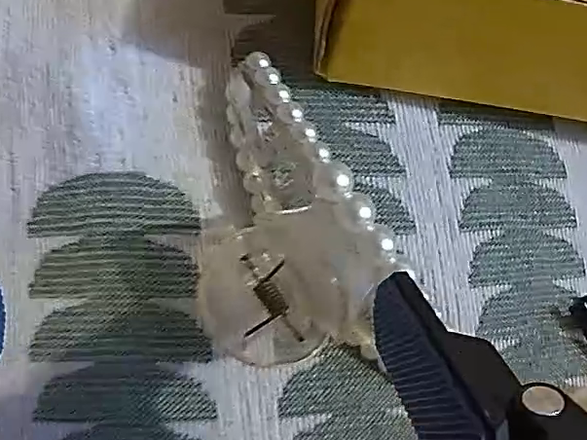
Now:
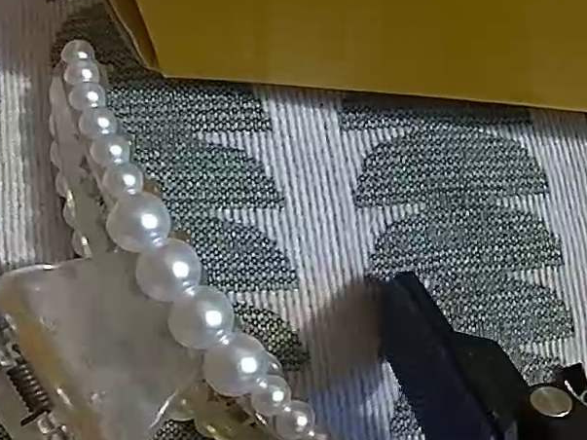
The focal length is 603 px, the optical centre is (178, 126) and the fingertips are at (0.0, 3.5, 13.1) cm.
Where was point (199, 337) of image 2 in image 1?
[377, 257]
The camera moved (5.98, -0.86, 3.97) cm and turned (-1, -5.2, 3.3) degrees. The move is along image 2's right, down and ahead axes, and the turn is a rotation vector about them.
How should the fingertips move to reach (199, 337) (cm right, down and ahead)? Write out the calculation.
Same point in image 1: (377, 257)
Lens distortion: significant, but it mostly cancels in the depth
With the camera's turn undone = (377, 257) rotated by (1, 5.2, -3.3) degrees = (446, 237)
Parallax in x = 446 − 199 = 247 px
Pixels from centre = 446 − 178 = 268 px
Depth = (focal length × move right − pixels from centre × move ahead) ÷ parallax = (603 × 5.98 − 268 × 3.97) ÷ 247 = (3605.94 − 1063.96) ÷ 247 = 2541.98 ÷ 247 = 10.3 cm
Right of the camera ≈ 0.4 cm
Down from the camera ≈ 3.8 cm
From the fingertips = (right, down, depth) − fingertips = (0.4, 3.8, 10.3) − (0.0, 3.5, 13.1) = (0.4, 0.3, -2.8) cm
Between the fingers? maybe
